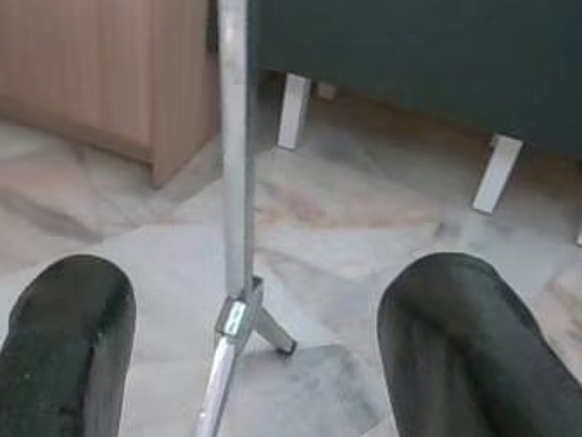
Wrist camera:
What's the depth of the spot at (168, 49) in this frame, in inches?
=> 44.2 inches
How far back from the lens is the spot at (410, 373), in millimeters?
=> 97 millimeters
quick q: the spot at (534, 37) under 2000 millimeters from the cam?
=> yes
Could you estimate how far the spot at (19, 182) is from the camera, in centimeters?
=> 120.4 centimeters
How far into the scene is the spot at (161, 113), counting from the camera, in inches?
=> 46.2 inches
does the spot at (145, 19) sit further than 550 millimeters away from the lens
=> yes
